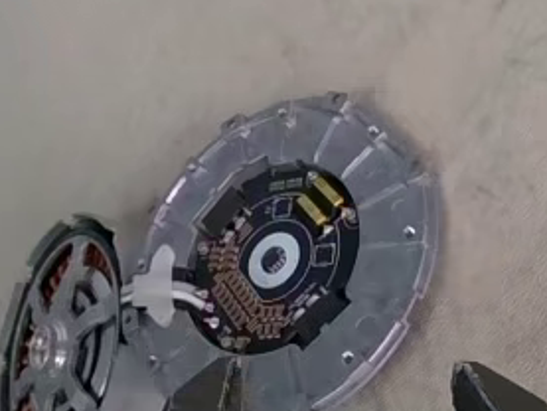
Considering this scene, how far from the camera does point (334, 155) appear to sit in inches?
8.46

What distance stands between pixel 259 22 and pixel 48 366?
133 mm

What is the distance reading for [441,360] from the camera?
17.9 cm

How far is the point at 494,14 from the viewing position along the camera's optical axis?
199 millimetres

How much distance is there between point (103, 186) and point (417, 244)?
164 millimetres

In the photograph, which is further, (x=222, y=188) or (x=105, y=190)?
(x=105, y=190)

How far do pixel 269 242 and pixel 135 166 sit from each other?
100 millimetres

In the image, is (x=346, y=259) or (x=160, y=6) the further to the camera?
(x=160, y=6)

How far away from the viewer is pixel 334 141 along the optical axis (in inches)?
8.50

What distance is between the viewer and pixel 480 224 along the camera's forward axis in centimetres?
18.3

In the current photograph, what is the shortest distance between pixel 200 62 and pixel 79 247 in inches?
3.41

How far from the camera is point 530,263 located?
17.2 centimetres

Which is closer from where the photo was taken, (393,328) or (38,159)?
(393,328)

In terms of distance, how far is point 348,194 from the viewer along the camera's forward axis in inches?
8.20

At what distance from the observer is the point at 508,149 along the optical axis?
0.18 meters

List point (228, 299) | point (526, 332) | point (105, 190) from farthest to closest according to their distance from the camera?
1. point (105, 190)
2. point (228, 299)
3. point (526, 332)

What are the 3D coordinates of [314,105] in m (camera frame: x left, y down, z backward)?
(-0.011, -0.028, -0.224)

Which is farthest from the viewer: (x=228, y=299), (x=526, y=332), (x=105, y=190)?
(x=105, y=190)

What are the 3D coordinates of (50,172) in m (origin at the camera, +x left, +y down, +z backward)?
(0.102, -0.015, -0.356)

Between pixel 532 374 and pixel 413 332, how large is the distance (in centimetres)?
3.1

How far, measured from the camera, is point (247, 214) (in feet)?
0.75

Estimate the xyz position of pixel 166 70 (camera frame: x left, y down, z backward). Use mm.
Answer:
(42, -52, -306)

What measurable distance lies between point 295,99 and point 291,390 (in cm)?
8.3
